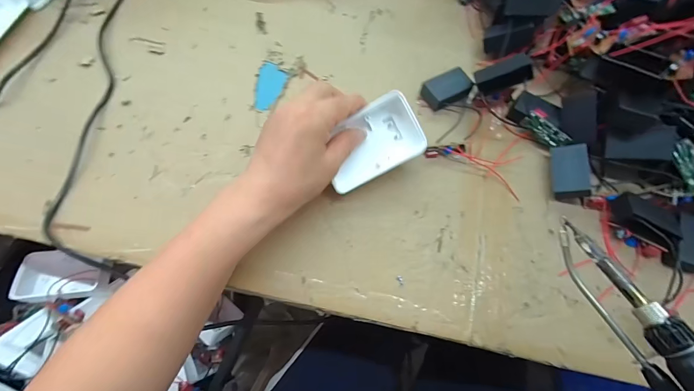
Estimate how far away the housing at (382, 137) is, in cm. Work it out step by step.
Endpoints: (331, 184), (425, 135)
Actual size ≈ 9.5 cm
Size in pixels = sqrt((425 - 331)^2 + (184 - 135)^2) = 106 px
Focal length ≈ 320 px
Distance from the camera = focal length * actual size / size in pixels = 320 * 9.5 / 106 = 28.7 cm
